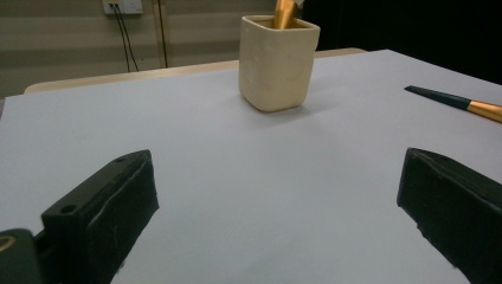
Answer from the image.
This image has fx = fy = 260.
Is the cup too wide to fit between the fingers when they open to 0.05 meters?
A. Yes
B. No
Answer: A
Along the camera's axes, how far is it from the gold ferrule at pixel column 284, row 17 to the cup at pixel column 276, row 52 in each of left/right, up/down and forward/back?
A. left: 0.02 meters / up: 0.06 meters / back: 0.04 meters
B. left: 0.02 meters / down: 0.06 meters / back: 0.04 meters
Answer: B
